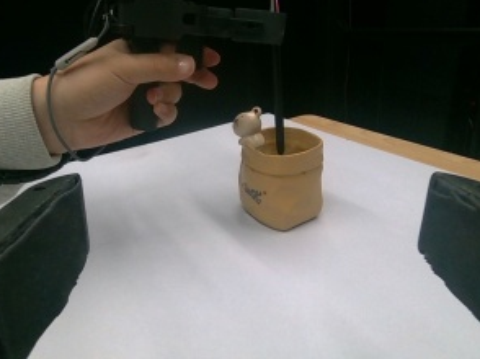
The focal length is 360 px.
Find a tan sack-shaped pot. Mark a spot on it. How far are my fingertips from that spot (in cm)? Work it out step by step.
Where the fingertips would meet: pixel (247, 183), depth ≈ 11.2 cm
Tan sack-shaped pot: pixel (281, 199), depth ≈ 31.5 cm
Forward = object depth - fingertip depth = 31.5 - 11.2 = 20.3 cm
Right of the fingertips ≈ 4.6 cm
Down from the fingertips ≈ 2.6 cm
Total distance = √(forward² + right² + down²) = √(20.3² + 4.6² + 2.6²) = 21.0 cm
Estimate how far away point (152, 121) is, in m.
0.310
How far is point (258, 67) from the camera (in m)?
1.353
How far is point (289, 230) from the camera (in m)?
0.330
